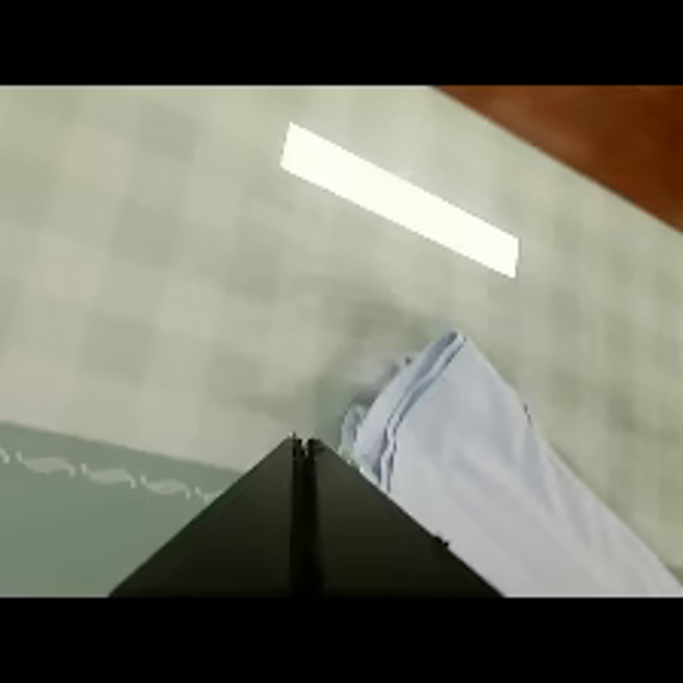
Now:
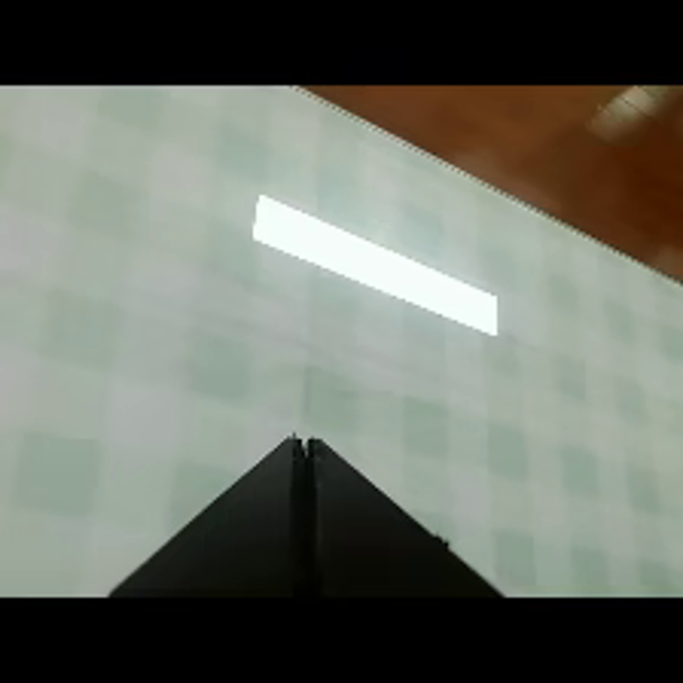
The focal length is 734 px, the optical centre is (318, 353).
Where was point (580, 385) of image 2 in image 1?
[582, 324]
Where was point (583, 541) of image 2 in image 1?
[568, 460]
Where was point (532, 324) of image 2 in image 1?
[542, 265]
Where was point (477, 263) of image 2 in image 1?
[496, 205]
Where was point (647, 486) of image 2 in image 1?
[634, 419]
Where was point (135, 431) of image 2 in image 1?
[185, 329]
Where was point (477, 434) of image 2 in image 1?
[481, 358]
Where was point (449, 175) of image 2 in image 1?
[478, 120]
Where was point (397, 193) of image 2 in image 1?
[428, 135]
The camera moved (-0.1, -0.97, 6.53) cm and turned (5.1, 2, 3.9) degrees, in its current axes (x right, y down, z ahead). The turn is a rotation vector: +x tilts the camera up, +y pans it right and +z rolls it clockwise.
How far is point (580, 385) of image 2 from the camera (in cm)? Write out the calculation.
Match in image 1: (582, 324)
Lens distortion: small
Corrected for the turn = (582, 324) rotated by (-5.1, -2, -3.9) degrees = (553, 372)
Parallax in x = 553 - 580 = -27 px
Pixels from centre = 553 - 318 = 235 px
Depth = (focal length * move right - pixels from centre * move ahead) / parallax = (734 * (-0.1) - 235 * 6.53) / (-27) = (-73.4 - 1534.55) / (-27) = -1607.95 / (-27) = 59.6 cm
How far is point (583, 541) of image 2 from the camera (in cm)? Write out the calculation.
Match in image 1: (568, 460)
Lens distortion: small
Corrected for the turn = (568, 460) rotated by (-5.1, -2, -3.9) degrees = (552, 509)
Parallax in y = 509 - 541 = -32 px
Pixels from centre = 509 - 353 = 156 px
Depth = (focal length * move down - pixels from centre * move ahead) / parallax = (734 * (-0.97) - 156 * 6.53) / (-32) = (-711.98 - 1018.68) / (-32) = -1730.66 / (-32) = 54.1 cm
